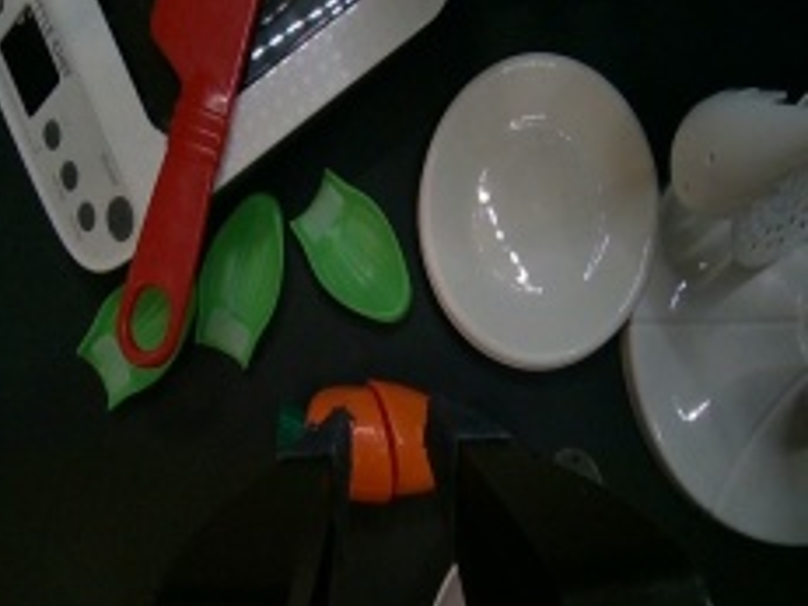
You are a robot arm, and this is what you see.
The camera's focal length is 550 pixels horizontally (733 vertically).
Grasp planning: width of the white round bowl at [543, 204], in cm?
The white round bowl at [543, 204]: about 9.5 centimeters.
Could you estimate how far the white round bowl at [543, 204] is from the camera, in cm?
Estimated at 22.8 centimeters.
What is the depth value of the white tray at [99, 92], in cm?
That's 22.7 centimeters.
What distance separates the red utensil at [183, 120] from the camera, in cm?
Roughly 21.5 centimeters from the viewpoint.
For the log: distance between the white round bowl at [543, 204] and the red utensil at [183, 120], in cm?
I'd say 14.8 centimeters.
